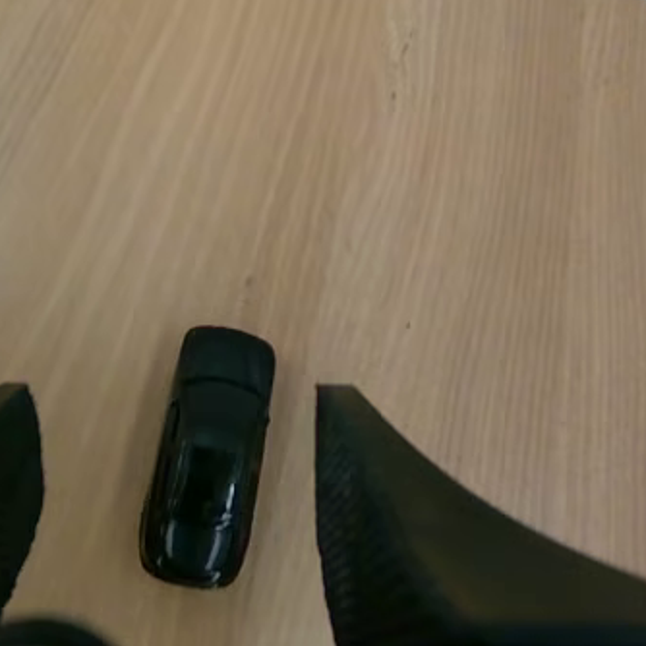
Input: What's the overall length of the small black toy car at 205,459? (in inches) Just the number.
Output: 2.6
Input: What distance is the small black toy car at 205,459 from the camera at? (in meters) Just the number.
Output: 0.188
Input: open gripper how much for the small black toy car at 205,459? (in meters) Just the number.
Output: 0.026
